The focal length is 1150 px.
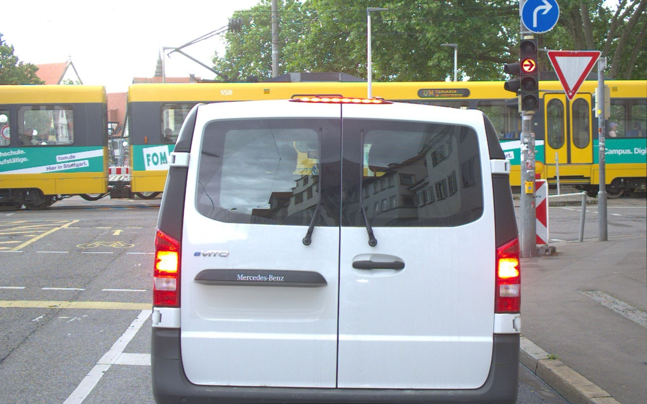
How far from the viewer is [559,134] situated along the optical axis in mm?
35656

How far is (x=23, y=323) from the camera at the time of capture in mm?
10864

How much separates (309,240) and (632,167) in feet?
95.8

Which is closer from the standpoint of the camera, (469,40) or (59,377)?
(59,377)

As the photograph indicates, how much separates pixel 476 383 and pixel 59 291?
8.52 m

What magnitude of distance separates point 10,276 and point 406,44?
104 ft

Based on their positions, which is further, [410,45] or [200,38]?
[410,45]

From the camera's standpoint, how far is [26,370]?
8.58 m

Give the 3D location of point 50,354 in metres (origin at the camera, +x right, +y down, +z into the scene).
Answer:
(-2.19, 1.25, 9.31)

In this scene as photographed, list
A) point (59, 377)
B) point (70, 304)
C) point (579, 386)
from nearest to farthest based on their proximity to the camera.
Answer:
point (579, 386)
point (59, 377)
point (70, 304)

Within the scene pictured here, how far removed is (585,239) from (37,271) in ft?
37.1

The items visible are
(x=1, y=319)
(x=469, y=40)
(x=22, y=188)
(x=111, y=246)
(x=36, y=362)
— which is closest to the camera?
(x=36, y=362)

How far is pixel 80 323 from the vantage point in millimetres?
11004

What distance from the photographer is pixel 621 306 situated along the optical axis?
1234cm

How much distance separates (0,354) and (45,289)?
424cm

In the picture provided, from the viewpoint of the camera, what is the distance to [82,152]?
104 ft

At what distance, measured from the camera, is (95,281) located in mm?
14284

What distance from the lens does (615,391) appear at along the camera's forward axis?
761 cm

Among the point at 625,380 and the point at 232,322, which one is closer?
the point at 232,322

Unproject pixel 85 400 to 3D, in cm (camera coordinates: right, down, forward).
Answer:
(-156, 133, 762)

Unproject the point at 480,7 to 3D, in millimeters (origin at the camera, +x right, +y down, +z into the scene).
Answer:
(5874, -6993, 42659)

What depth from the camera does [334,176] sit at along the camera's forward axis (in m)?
5.43

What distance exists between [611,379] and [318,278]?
3363 millimetres
